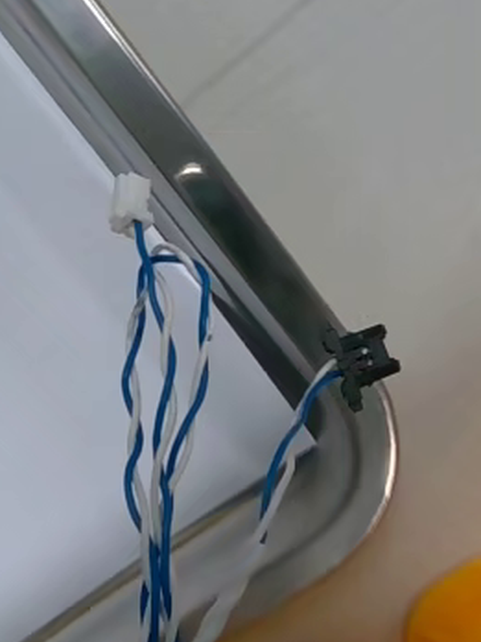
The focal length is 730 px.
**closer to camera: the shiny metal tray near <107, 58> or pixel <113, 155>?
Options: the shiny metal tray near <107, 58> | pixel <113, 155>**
the shiny metal tray near <107, 58>

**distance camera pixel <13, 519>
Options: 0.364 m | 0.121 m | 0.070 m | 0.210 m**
0.210 m

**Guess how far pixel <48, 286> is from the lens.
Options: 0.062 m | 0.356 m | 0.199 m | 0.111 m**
0.199 m

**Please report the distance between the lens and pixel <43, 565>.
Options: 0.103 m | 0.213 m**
0.213 m

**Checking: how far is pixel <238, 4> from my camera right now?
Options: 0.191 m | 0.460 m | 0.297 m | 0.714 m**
0.191 m

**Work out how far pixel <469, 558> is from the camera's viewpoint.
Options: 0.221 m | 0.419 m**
0.221 m

